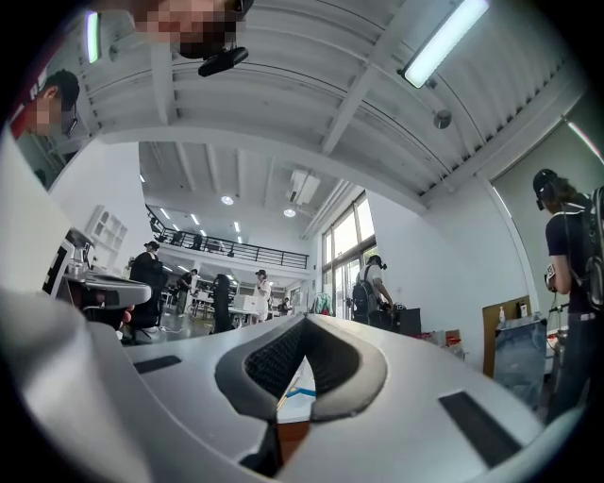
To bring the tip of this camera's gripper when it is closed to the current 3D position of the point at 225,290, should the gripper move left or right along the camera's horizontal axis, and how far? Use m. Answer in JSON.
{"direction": "left", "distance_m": 0.969}

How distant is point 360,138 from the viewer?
1576 mm

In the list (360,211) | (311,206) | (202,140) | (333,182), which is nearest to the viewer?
(202,140)

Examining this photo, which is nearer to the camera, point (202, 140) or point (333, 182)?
point (202, 140)

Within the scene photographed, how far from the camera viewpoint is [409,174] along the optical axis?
1.938 metres

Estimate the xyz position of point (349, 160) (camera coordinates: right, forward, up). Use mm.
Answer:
(616, 1746, 1113)

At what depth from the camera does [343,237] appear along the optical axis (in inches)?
235.94

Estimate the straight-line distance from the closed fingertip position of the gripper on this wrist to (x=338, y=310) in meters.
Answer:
5.982

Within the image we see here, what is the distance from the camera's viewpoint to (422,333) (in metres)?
1.642

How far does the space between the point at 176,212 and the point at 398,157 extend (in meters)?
10.557

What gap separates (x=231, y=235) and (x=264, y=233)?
232.4 cm

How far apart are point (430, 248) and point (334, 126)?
253.0cm

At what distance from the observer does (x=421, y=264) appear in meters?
2.233

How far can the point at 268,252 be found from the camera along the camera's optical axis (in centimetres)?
802.8

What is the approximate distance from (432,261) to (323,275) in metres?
5.514

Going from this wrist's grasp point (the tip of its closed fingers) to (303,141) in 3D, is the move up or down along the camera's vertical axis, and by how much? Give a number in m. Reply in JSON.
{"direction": "up", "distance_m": 1.334}

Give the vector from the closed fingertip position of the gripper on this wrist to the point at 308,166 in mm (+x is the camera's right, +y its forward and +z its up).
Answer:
(55, 1649, 1056)

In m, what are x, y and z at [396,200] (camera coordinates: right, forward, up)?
(1.562, 2.120, 0.707)

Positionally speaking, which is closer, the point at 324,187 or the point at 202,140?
the point at 202,140

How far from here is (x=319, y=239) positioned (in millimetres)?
7892

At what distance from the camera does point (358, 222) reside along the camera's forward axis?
5.100 metres

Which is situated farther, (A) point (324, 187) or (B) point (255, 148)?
(A) point (324, 187)

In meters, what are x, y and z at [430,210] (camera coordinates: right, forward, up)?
(2.400, 2.157, 0.597)

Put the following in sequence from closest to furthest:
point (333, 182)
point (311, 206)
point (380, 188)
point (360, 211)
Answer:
point (380, 188), point (360, 211), point (333, 182), point (311, 206)

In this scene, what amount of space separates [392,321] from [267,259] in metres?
7.135

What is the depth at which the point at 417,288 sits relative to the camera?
220.5 cm

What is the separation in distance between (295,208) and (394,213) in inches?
232.17
